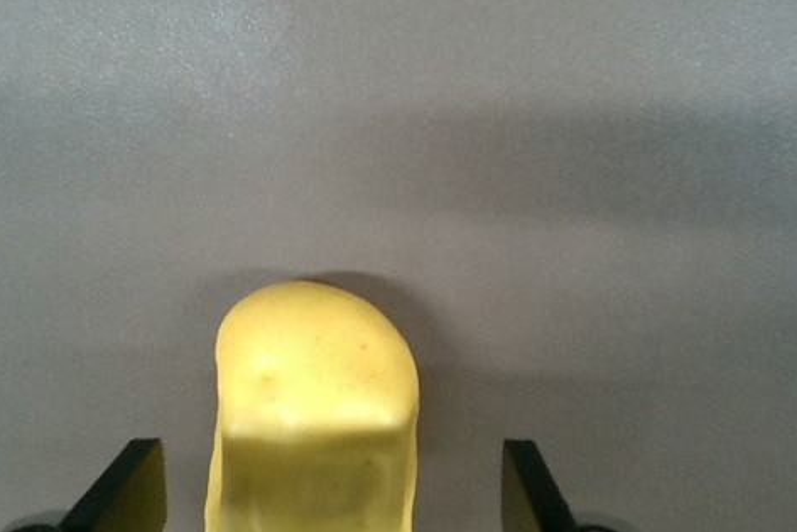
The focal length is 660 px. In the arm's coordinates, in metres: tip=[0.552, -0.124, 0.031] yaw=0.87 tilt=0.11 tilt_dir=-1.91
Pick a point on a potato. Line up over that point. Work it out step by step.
Potato: pixel (314, 458)
Where the gripper would land: (333, 489)
Gap right in the image ≈ -0.002 m
Gap up in the image ≈ 0.014 m
Image right, in the arm's axes = (cos(yaw), sin(yaw)) = (cos(0.87), sin(0.87)) = (0.645, 0.764)
Image up, in the arm's axes = (-sin(yaw), cos(yaw)) = (-0.764, 0.645)
Move = gap right × image right + gap up × image up = -0.002 × (0.645, 0.764) + 0.014 × (-0.764, 0.645) = (-0.012, 0.008) m
New position = tip + move = (0.552, -0.124) + (-0.012, 0.008) = (0.540, -0.116) m
Length of the move = √((-0.012)² + 0.008²) = 0.014 m
Already lined up (within 0.02 m)? 0.014 < 0.02, so yes
